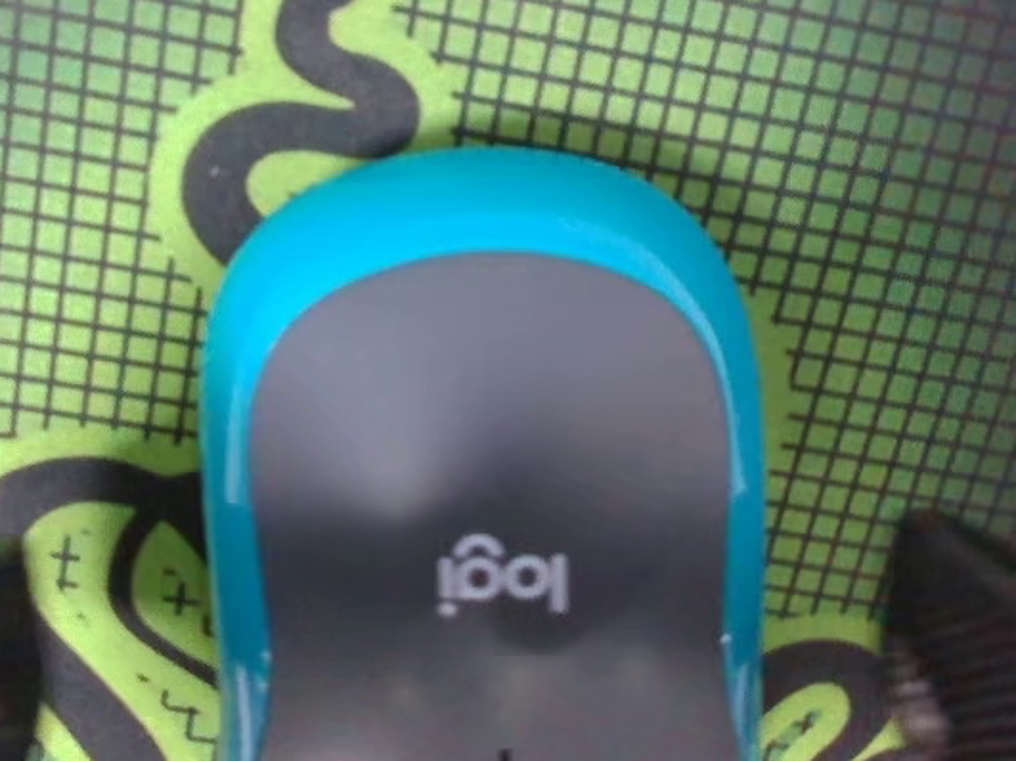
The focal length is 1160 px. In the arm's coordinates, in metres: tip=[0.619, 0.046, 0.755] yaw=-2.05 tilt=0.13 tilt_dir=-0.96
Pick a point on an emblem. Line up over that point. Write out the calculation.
Emblem: pixel (328, 71)
Spot straight below the gripper: (446, 609)
Error right in the image: about -0.011 m
Error up in the image: about 0.055 m
Image right, in the arm's axes = (cos(yaw), sin(yaw)) = (cos(-2.05), sin(-2.05)) = (-0.461, -0.887)
Image up, in the arm's axes = (-sin(yaw), cos(yaw)) = (0.887, -0.461)
Move = error right * image right + error up * image up = -0.011 * (-0.461, -0.887) + 0.055 * (0.887, -0.461) = (0.054, -0.016) m
Target = tip + move = (0.619, 0.046) + (0.054, -0.016) = (0.673, 0.030) m
Distance to move = sqrt(0.054^2 + (-0.016)^2) = 0.056 m
Lined up before the move (within 0.02 m)? 0.056 >= 0.02, so no
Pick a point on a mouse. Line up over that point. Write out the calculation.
Mouse: pixel (481, 492)
Spot straight below the gripper: (446, 609)
Error right in the image: about 0.001 m
Error up in the image: about 0.023 m
Image right, in the arm's axes = (cos(yaw), sin(yaw)) = (cos(-2.05), sin(-2.05)) = (-0.461, -0.887)
Image up, in the arm's axes = (-sin(yaw), cos(yaw)) = (0.887, -0.461)
Move = error right * image right + error up * image up = 0.001 * (-0.461, -0.887) + 0.023 * (0.887, -0.461) = (0.020, -0.011) m
Target = tip + move = (0.619, 0.046) + (0.020, -0.011) = (0.639, 0.035) m
Distance to move = sqrt(0.020^2 + (-0.011)^2) = 0.023 m
Lined up before the move (within 0.02 m)? 0.023 >= 0.02, so no
